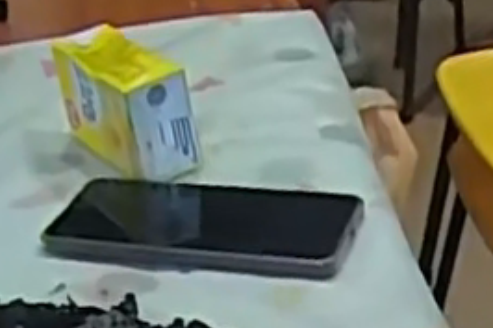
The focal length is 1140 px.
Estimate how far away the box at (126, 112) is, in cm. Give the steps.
Opposite edges: (121, 31), (122, 174)
Actual span ≈ 9.1 cm
Apparent span = √((122 - 121)² + (174 - 31)²) = 143 px
Distance from the camera = focal length × actual span / apparent span = 1140 × 9.1 / 143 = 72.5 cm
